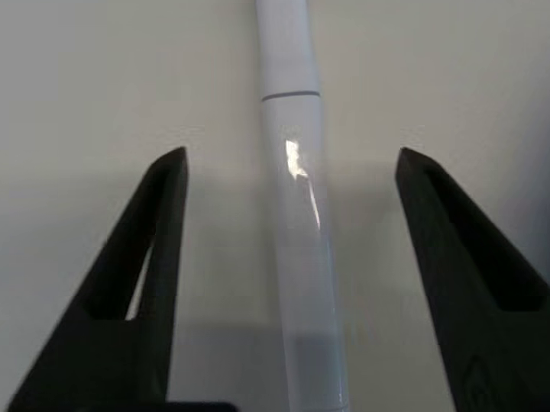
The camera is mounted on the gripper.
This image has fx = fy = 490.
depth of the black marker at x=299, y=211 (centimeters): 12.9
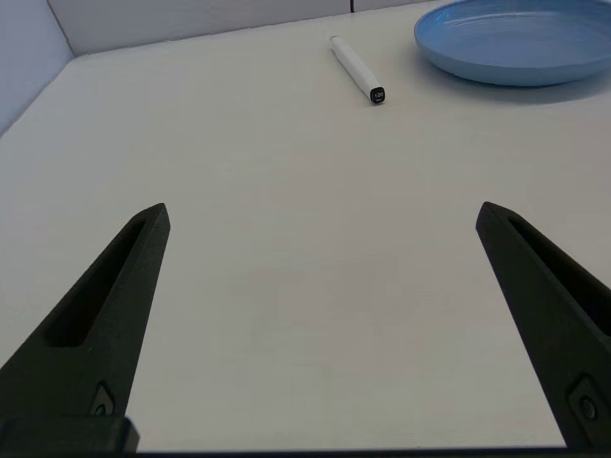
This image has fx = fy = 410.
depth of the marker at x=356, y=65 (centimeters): 41.1
